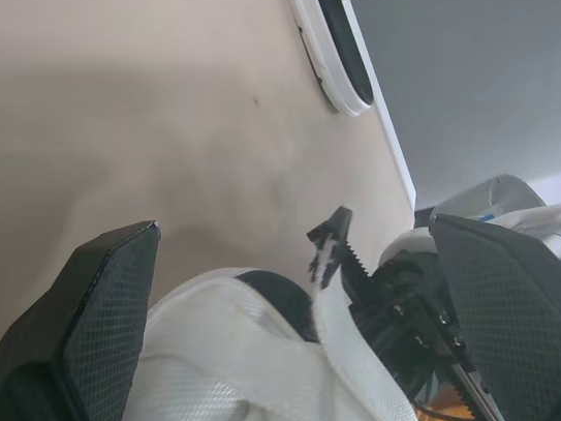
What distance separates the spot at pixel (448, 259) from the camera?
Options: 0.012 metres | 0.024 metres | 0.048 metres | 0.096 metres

0.096 metres

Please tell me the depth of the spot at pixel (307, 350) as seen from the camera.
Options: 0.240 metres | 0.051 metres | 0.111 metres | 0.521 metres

0.111 metres

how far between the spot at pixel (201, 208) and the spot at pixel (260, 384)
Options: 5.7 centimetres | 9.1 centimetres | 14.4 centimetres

9.1 centimetres

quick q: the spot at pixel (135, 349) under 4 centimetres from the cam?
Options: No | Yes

No

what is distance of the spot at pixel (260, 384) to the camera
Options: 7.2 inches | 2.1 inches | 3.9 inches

3.9 inches

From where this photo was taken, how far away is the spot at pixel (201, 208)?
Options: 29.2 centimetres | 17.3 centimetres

17.3 centimetres

